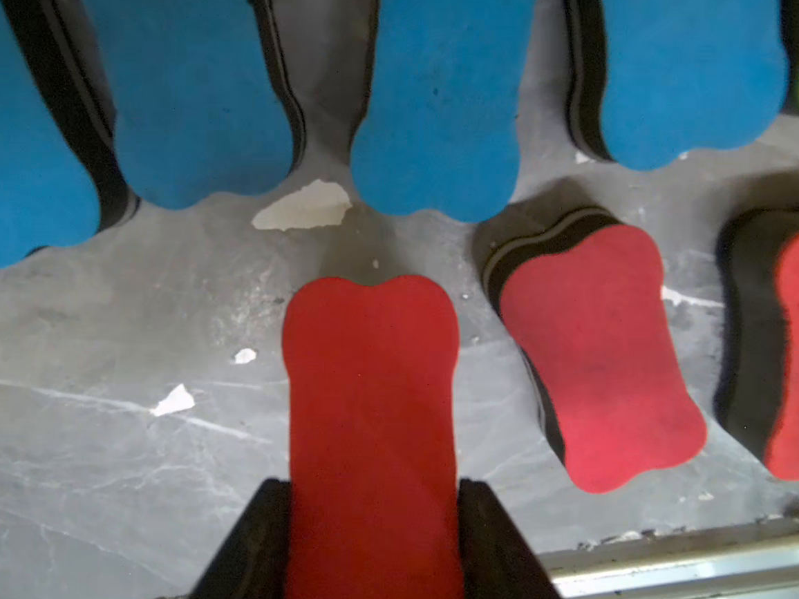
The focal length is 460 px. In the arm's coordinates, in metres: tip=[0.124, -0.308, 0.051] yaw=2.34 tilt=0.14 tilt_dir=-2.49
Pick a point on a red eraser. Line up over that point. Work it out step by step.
Red eraser: at (374, 583)
Spot straight below the gripper: (366, 505)
Offset right in the image ≈ 0.001 m
Offset up in the image ≈ 0.001 m
Image right, in the arm's axes = (cos(yaw), sin(yaw)) = (cos(2.34), sin(2.34)) = (-0.696, 0.718)
Image up, in the arm's axes = (-sin(yaw), cos(yaw)) = (-0.718, -0.696)
Move = offset right · image right + offset up · image up = 0.001 · (-0.696, 0.718) + 0.001 · (-0.718, -0.696) = (-0.001, 0.000) m
Goal = tip + move = (0.124, -0.308) + (-0.001, 0.000) = (0.123, -0.308) m
Length of the move = √((-0.001)² + 0.000²) = 0.001 m
Lined up before moving (within 0.02 m)? 0.001 < 0.02, so yes
